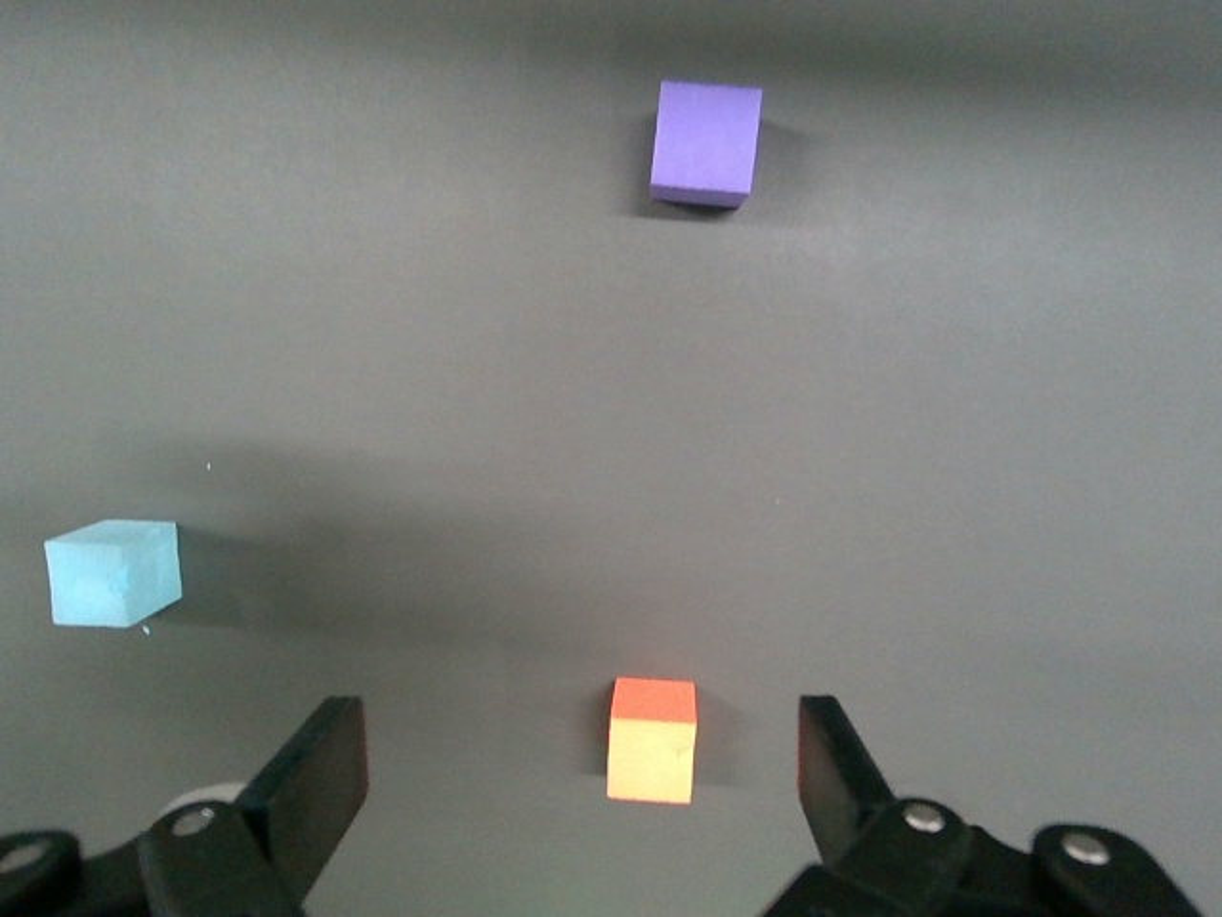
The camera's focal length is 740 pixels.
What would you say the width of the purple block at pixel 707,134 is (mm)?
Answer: Around 60 mm
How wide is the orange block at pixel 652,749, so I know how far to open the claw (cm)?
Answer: Around 6.0 cm
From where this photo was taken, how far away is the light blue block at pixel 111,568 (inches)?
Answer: Around 20.5 in
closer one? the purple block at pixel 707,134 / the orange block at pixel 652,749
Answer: The purple block
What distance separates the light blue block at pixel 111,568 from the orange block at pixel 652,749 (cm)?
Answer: Around 40.3 cm
